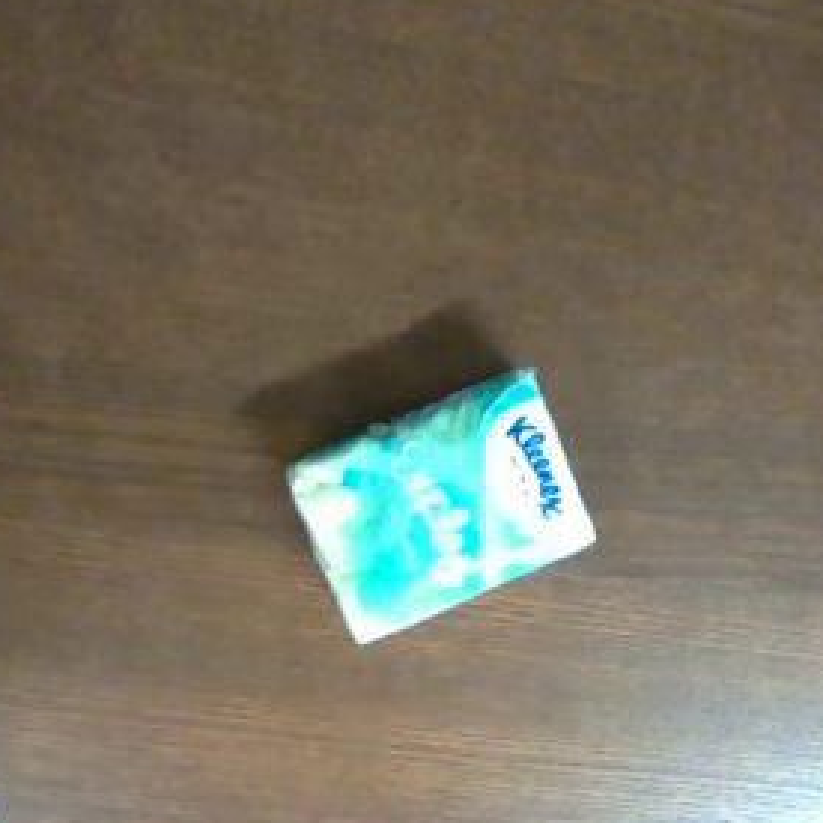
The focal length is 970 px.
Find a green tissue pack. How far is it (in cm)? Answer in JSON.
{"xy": [439, 511], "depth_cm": 26.4}
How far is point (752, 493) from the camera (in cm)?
30.7
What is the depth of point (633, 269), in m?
0.29
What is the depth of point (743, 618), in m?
0.31
